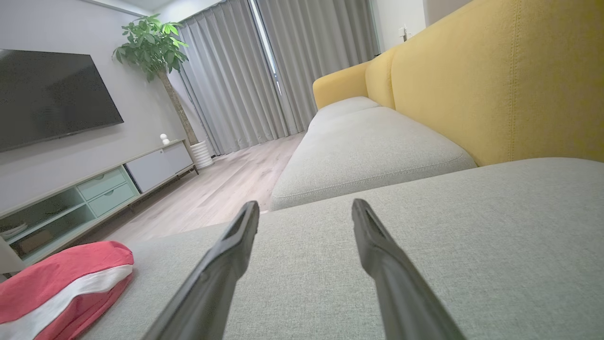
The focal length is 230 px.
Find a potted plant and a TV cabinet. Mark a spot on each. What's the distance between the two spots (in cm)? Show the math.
Potted plant: at (155, 47), depth ≈ 272.2 cm
TV cabinet: at (95, 189), depth ≈ 184.9 cm
Offset across the image ≈ 170.1 cm
Depth offset = 272.2 - 184.9 = 87.3 cm
Distance = √(offset across the image² + depth offset²) = √(170.1² + 87.3²) = 191.2 cm
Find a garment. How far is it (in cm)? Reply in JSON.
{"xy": [62, 283], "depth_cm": 31.5}
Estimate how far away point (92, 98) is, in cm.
219.7
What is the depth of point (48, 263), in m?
0.328
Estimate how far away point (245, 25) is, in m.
3.257
